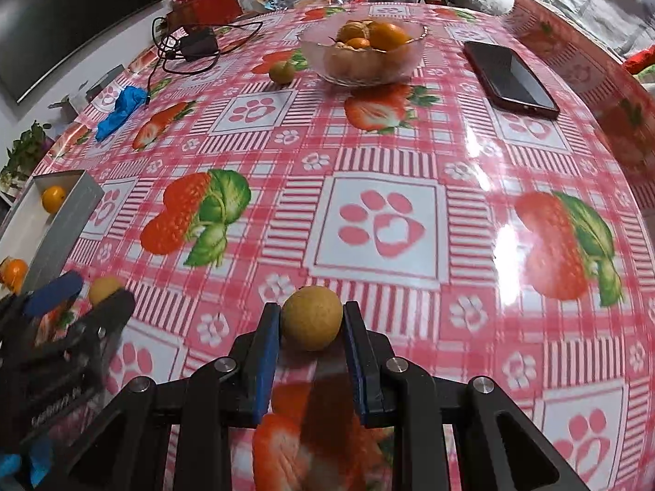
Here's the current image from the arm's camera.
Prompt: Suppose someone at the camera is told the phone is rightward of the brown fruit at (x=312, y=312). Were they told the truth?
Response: Yes

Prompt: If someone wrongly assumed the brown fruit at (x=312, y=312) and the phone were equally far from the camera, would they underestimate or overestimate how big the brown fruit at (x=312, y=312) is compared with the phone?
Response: Overestimate

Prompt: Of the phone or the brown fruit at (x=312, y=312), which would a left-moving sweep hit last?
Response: The brown fruit

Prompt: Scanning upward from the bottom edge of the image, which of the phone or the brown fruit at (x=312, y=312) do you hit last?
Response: The phone

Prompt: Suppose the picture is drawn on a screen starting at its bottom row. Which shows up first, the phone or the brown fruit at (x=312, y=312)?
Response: The brown fruit

